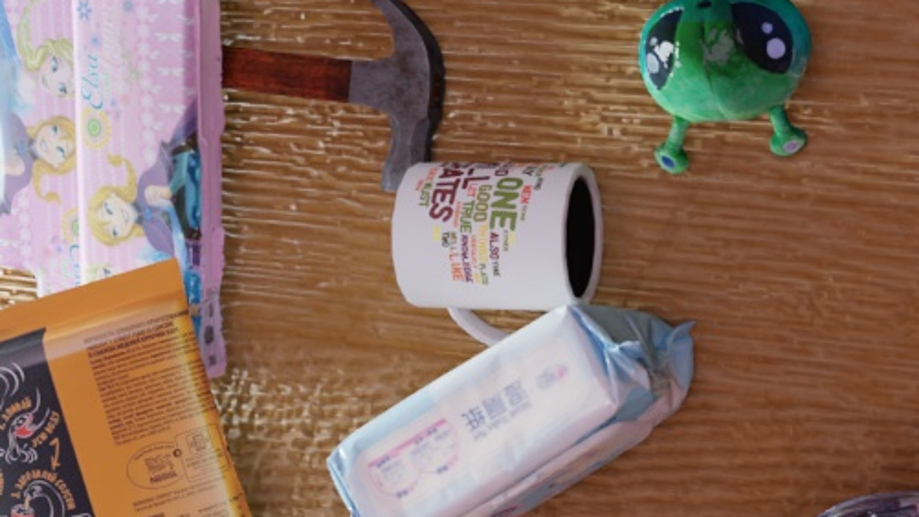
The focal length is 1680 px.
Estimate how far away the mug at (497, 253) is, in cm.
86.9
